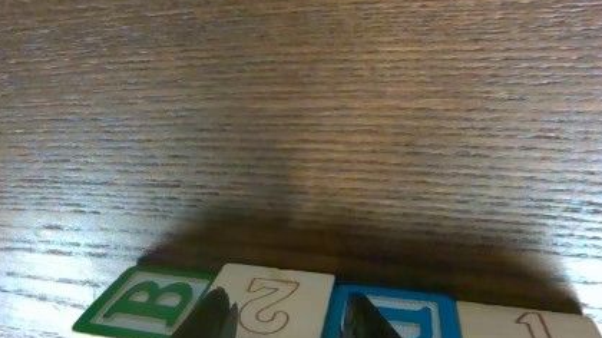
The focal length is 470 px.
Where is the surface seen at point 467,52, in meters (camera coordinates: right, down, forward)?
(0.036, -0.025, 0.101)

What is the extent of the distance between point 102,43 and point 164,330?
7.2 centimetres

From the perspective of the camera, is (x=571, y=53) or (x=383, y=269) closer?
(x=571, y=53)

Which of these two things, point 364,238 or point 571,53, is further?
point 364,238

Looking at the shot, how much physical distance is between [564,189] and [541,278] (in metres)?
0.02

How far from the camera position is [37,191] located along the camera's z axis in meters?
0.14

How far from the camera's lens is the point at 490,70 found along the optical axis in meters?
0.10

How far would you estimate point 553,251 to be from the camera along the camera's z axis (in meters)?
0.11

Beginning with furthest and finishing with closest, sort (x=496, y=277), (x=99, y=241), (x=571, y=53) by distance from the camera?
(x=99, y=241) > (x=496, y=277) > (x=571, y=53)

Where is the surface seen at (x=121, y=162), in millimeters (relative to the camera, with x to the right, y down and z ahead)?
(-50, -2, 127)

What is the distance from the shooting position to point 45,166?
0.436 feet

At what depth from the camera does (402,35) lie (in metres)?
0.10

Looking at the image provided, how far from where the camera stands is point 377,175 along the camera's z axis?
0.376 ft

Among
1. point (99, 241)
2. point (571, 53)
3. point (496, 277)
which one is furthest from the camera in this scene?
point (99, 241)

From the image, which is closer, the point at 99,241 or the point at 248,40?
the point at 248,40

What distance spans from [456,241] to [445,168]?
0.063ft

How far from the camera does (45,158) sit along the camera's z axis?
5.19 inches

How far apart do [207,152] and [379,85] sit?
0.05 m

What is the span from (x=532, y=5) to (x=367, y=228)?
0.06 m

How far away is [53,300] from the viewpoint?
0.15m

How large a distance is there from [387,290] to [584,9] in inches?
3.06

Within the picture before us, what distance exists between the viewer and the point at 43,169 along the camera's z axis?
0.13 m

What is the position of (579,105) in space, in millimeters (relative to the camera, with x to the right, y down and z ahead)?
(60, -14, 100)
